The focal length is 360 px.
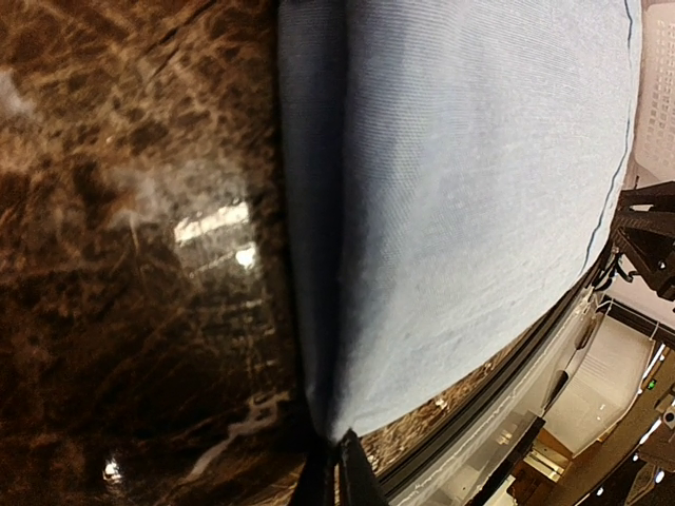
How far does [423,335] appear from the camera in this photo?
0.09 metres

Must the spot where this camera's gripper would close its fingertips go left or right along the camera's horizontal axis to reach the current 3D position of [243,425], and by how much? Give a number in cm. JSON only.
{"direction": "left", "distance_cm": 2.1}

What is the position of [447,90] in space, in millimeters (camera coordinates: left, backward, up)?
(-22, -58, 30)

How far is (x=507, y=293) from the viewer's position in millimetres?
125

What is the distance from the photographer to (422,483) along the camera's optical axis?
0.20 m

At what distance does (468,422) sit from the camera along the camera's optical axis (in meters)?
0.20

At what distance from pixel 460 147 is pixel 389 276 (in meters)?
0.03

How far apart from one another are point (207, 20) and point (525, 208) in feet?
0.34

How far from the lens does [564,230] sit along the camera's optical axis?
142mm

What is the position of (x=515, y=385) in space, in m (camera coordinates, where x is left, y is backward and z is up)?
(-0.149, -0.250, -0.104)

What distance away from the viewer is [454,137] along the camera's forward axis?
6.6 cm

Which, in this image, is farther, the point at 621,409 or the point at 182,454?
the point at 621,409

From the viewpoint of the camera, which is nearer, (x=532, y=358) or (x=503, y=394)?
(x=503, y=394)

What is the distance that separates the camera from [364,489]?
2.47 inches

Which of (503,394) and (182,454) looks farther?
(503,394)

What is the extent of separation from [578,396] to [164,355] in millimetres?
850

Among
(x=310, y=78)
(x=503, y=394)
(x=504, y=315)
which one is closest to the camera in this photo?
(x=310, y=78)

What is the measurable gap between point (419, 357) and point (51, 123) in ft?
0.33

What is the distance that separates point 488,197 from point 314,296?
0.05m

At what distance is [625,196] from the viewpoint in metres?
0.20

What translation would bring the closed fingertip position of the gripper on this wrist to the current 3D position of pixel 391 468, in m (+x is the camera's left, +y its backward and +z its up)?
(-0.027, -0.054, -0.045)

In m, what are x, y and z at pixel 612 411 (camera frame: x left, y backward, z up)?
(-0.580, -0.531, -0.321)

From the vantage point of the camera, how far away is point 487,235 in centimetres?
9.3

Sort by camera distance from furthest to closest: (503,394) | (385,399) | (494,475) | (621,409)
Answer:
(494,475)
(621,409)
(503,394)
(385,399)

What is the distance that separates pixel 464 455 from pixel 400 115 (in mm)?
265

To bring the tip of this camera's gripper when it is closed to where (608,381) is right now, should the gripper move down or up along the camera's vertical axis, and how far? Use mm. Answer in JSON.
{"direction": "down", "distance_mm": 204}

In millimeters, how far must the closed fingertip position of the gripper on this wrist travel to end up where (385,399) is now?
19
